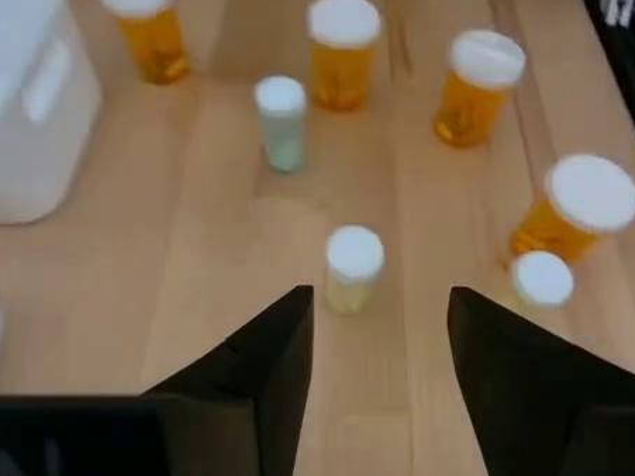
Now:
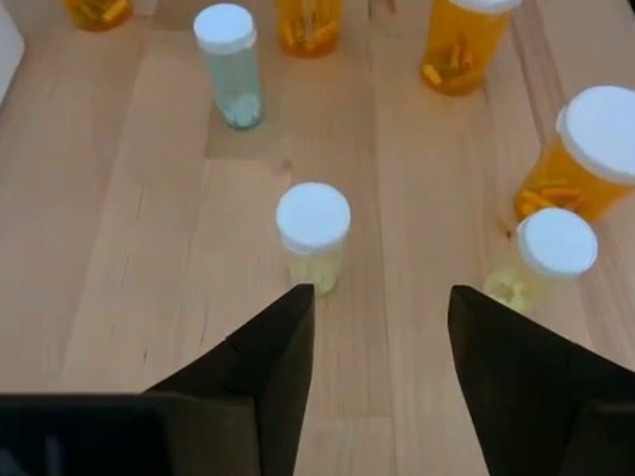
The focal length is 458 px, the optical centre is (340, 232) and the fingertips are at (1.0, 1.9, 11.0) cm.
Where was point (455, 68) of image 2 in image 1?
[463, 127]
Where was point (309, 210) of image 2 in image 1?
[343, 241]
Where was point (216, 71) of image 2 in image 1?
[268, 127]
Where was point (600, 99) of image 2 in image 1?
[579, 166]
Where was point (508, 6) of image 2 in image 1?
[509, 84]
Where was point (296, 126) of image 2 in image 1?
[330, 170]
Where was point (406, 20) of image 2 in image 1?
[421, 81]
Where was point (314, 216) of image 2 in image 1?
[345, 245]
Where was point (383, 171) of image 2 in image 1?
[402, 210]
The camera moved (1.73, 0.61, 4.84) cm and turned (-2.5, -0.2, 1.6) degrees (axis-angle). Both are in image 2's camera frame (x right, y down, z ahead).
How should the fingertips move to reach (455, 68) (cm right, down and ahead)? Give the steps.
Match in image 1: (463, 127)
Lens distortion: small
With the camera's turn undone = (463, 127) rotated by (2.5, 0.2, -1.6) degrees = (463, 102)
Shift in y = 102 - 68 = 34 px
Pixels from centre = 102 - 232 = -130 px
Depth = (focal length * move down - pixels from centre * move ahead) / shift = (458 * 0.61 - (-130) * 4.84) / 34 = (279.38 - (-629.2)) / 34 = 908.58 / 34 = 26.7 cm
Right of the camera = (x - centre x) * depth / focal length = (455 - 340) * 26.7 / 458 = 6.7 cm
Down from the camera = (y - centre y) * depth / focal length = (68 - 232) * 26.7 / 458 = -9.6 cm
From the fingertips = (right, down, depth) - fingertips = (6.7, -9.6, 26.7) - (1.0, 1.9, 11.0) = (5.7, -11.5, 15.7) cm
Between the fingers? no
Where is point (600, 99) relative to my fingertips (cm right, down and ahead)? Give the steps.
Match in image 1: (579, 166)
Lens distortion: small
With the camera's turn undone = (579, 166) rotated by (2.5, 0.2, -1.6) degrees = (581, 139)
Shift in y = 139 - 99 = 40 px
Pixels from centre = 139 - 232 = -93 px
Depth = (focal length * move down - pixels from centre * move ahead) / shift = (458 * 0.61 - (-93) * 4.84) / 40 = (279.38 - (-450.12)) / 40 = 729.5 / 40 = 18.2 cm
Right of the camera ≈ 10.5 cm
Down from the camera ≈ -5.4 cm
From the fingertips = (right, down, depth) - fingertips = (10.5, -5.4, 18.2) - (1.0, 1.9, 11.0) = (9.5, -7.3, 7.2) cm
Between the fingers? no
